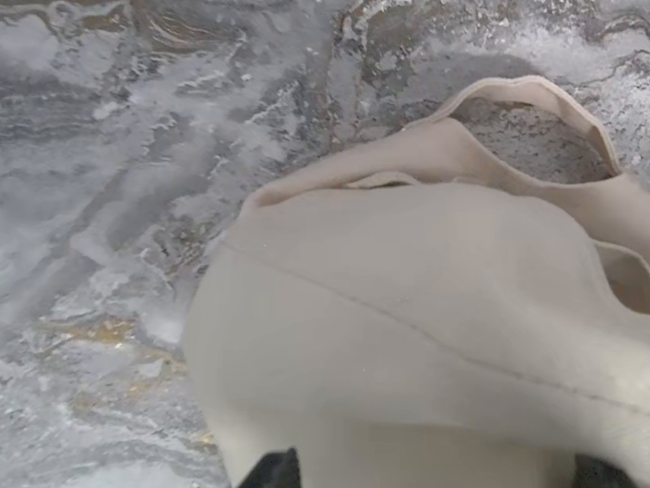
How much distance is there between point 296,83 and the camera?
0.19m

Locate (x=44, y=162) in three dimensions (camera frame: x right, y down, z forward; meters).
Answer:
(-0.085, -0.025, 0.187)

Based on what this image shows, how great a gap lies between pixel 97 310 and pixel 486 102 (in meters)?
0.15

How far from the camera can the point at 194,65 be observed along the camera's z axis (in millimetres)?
190

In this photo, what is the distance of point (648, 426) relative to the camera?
8.5 centimetres

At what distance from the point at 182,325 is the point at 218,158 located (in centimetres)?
5.3

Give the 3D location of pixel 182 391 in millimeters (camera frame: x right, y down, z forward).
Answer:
(-44, 44, 192)

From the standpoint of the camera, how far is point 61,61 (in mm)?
187

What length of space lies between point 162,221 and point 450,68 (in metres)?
0.12

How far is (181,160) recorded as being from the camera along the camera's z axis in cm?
19.1

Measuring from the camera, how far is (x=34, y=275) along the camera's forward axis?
0.19 meters

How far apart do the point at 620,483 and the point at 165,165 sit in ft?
0.52

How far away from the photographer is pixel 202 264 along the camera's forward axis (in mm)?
192

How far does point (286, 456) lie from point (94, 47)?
0.14 metres

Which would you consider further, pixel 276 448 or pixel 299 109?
pixel 299 109

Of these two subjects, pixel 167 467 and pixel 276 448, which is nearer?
pixel 276 448

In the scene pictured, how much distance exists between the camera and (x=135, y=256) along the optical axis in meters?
0.19

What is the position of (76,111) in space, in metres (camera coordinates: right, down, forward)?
(-0.077, -0.041, 0.187)

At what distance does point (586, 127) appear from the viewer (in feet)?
0.67

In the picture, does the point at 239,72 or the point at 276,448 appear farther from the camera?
the point at 239,72

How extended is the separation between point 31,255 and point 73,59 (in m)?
0.06
